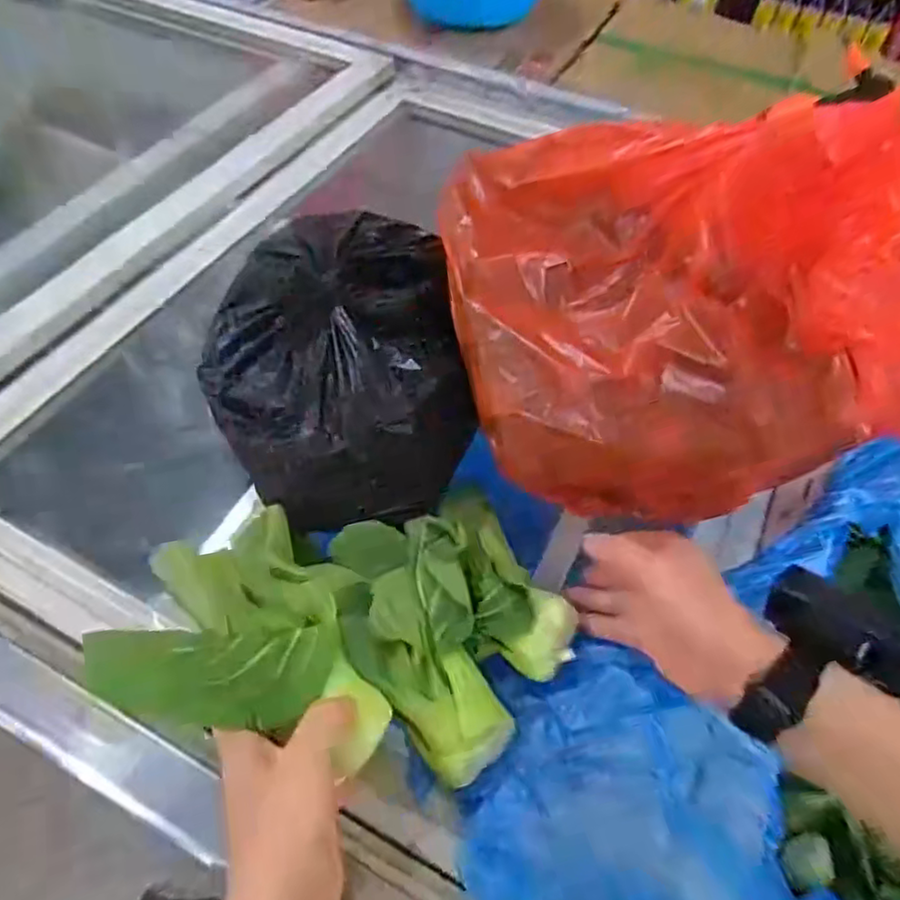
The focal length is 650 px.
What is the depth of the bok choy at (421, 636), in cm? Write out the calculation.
Endpoints: (374, 521), (462, 787)
True size: about 17.5 cm
Size in pixels = sqrt((462 - 374)^2 + (787 - 521)^2) = 280 px
Depth = focal length * true size / size in pixels = 650 * 17.5 / 280 = 40.6 cm
